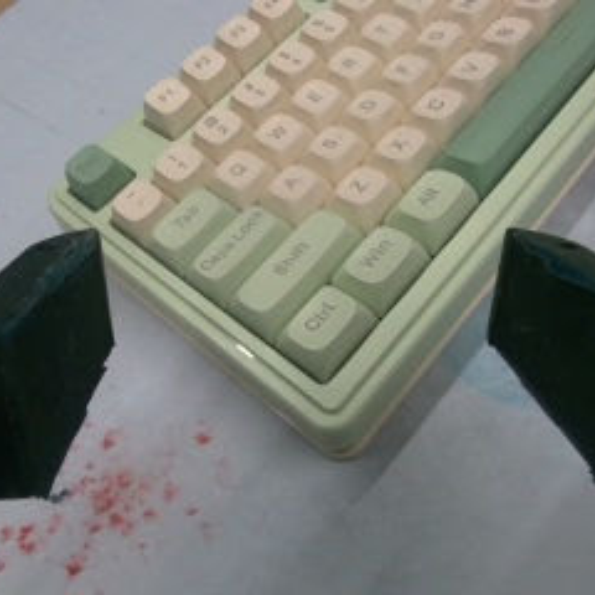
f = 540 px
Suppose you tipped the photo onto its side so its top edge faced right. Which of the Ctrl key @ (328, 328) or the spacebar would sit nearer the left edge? The Ctrl key
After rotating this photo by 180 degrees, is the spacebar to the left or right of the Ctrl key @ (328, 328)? Left
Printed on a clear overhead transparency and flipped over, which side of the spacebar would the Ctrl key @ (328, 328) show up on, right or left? Right
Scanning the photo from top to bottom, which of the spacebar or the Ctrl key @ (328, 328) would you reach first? The spacebar
